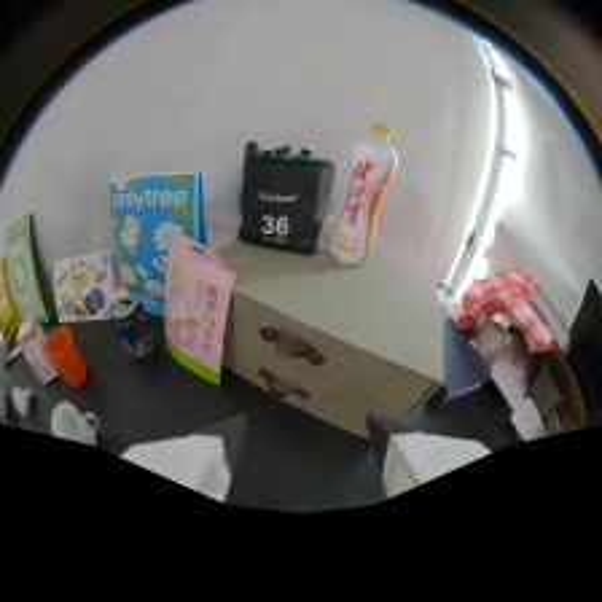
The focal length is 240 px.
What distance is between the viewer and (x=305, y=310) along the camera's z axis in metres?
0.263

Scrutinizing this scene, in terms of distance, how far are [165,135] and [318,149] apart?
29.9 centimetres

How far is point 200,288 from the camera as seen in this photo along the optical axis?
0.287 metres

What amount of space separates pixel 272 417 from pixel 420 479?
297 mm

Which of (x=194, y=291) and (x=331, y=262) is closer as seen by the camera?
(x=194, y=291)

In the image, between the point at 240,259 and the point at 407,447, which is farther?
the point at 240,259

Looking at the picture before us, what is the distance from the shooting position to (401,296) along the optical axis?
1.072 ft

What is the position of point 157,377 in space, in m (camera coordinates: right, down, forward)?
(-0.238, 0.124, 0.322)

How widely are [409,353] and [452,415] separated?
258mm

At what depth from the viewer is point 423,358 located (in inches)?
9.02

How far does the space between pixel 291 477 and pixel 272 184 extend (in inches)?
15.70

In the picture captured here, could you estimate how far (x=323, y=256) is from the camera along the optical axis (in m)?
0.380

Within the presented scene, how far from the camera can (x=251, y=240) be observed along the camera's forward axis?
36.3 centimetres

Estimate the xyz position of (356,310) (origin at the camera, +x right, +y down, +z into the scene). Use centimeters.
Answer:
(6.7, 0.9, 28.0)

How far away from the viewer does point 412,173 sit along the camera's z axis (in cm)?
47.6

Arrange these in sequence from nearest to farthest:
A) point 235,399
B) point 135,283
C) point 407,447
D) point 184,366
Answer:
point 407,447 → point 235,399 → point 184,366 → point 135,283

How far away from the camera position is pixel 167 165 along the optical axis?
1.043ft

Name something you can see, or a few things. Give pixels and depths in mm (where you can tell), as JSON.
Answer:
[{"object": "dark can", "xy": [135, 326], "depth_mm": 296}, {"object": "orange cup", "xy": [65, 356]}, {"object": "clear bottle", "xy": [364, 197]}, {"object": "white cup", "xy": [73, 423]}, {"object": "pink packet", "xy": [200, 313], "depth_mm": 300}, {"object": "black marker box", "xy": [283, 200], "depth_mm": 311}]
